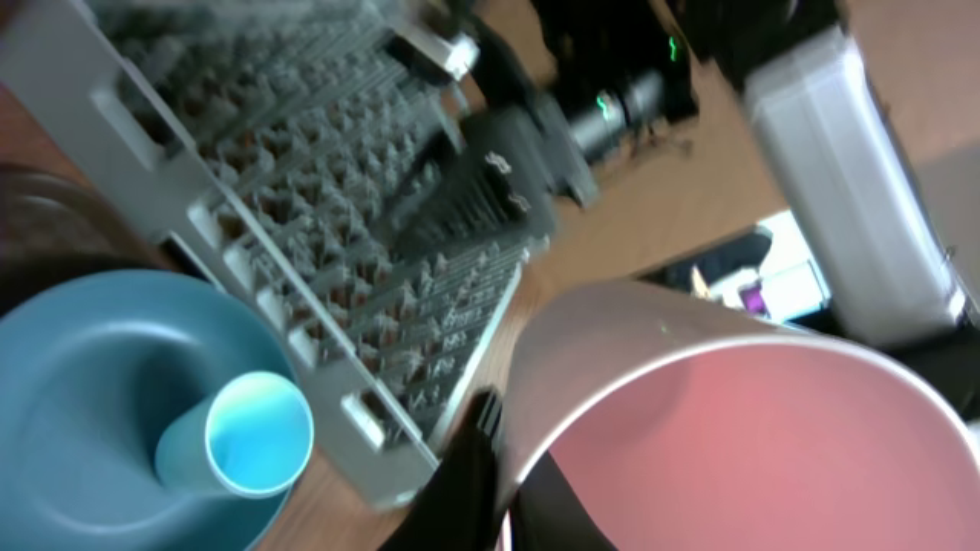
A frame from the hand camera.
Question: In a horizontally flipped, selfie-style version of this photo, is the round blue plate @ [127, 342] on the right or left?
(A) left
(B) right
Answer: B

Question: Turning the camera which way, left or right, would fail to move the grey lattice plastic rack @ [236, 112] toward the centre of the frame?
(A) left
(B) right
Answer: B

